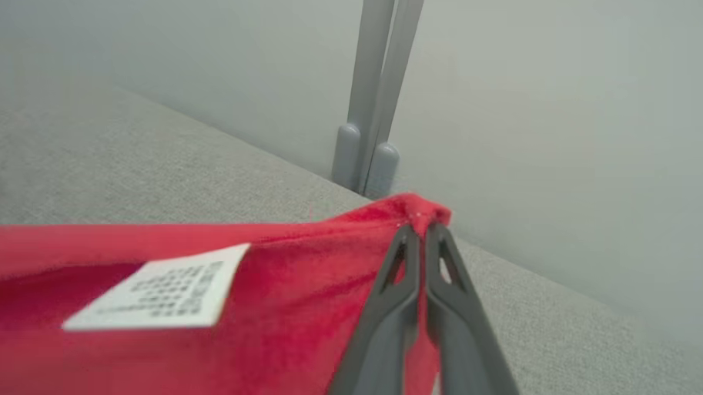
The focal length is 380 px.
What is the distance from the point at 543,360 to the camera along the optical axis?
23.7 centimetres

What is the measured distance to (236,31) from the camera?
24.52 inches

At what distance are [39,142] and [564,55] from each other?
500 mm

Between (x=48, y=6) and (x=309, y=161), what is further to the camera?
(x=48, y=6)

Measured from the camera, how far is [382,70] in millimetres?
538

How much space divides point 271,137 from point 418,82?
0.32 metres

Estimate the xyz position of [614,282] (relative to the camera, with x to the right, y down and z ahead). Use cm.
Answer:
(41.6, 13.5, 54.7)

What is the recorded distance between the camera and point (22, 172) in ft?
0.93

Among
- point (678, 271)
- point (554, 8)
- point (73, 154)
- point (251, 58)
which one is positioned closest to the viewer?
point (73, 154)

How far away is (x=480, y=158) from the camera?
0.54 m

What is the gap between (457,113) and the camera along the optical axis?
51.5 centimetres

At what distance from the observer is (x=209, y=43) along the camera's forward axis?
26.11 inches

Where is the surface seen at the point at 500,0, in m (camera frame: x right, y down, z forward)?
(0.169, -0.224, 0.413)

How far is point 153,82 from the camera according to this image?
785 mm

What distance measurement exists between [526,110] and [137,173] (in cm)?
42.5

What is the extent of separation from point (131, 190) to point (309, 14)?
37.3 centimetres

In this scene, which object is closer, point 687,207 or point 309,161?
point 687,207
